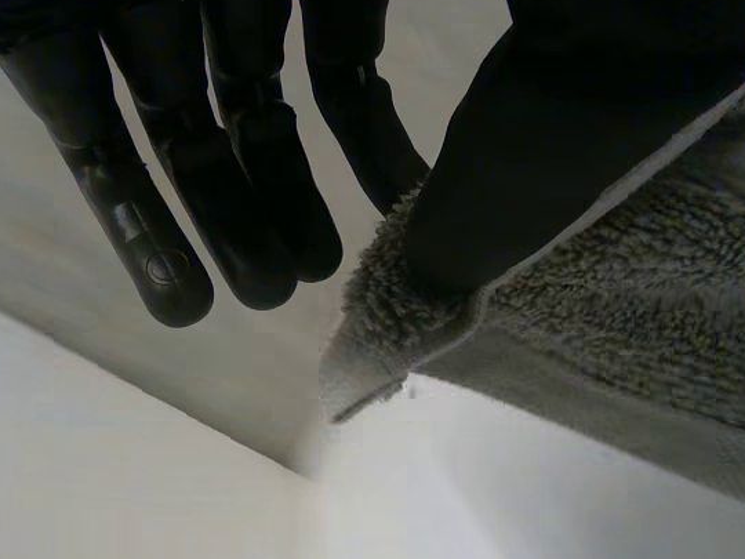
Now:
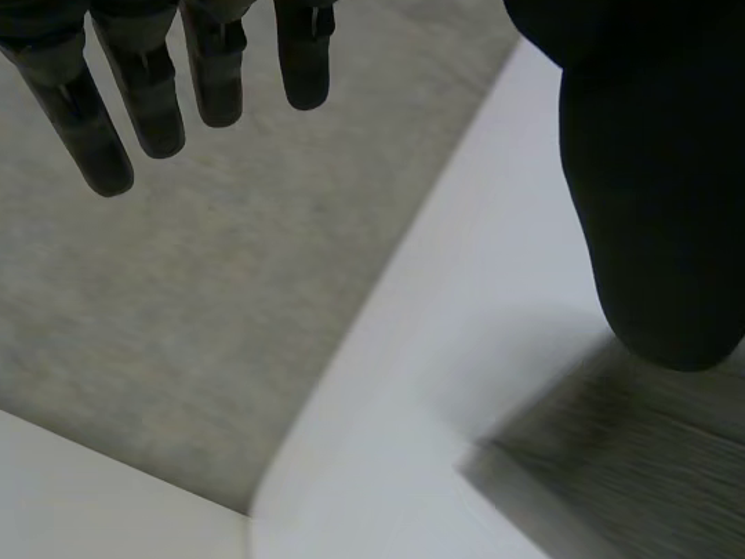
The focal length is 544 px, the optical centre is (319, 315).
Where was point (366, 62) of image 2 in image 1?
[452, 24]
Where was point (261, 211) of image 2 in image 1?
[332, 170]
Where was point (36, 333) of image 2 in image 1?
[101, 275]
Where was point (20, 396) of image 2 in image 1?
[80, 336]
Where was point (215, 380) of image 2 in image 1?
[271, 334]
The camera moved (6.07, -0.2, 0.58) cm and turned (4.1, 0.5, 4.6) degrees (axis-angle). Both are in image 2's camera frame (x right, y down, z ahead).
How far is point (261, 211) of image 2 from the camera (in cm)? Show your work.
Match in image 1: (332, 170)
Lens distortion: small
Without the rotation = (332, 170) rotated by (-4.1, -0.5, -4.6) degrees = (317, 211)
Disparity in x = 317 − 261 = 56 px
Pixels from centre = 317 − 319 = -2 px
Depth = (focal length × move right − pixels from centre × move ahead) / disparity = (544 × 6.07 − (-2) × 0.58) / 56 = (3302.08 − (-1.16)) / 56 = 3303.24 / 56 = 59.0 cm
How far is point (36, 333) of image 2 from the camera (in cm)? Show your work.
Match in image 1: (101, 275)
Lens distortion: small
Without the rotation = (101, 275) rotated by (-4.1, -0.5, -4.6) degrees = (95, 332)
Disparity in x = 95 − 36 = 59 px
Pixels from centre = 95 − 319 = -224 px
Depth = (focal length × move right − pixels from centre × move ahead) / disparity = (544 × 6.07 − (-224) × 0.58) / 59 = (3302.08 − (-129.92)) / 59 = 3432 / 59 = 58.2 cm
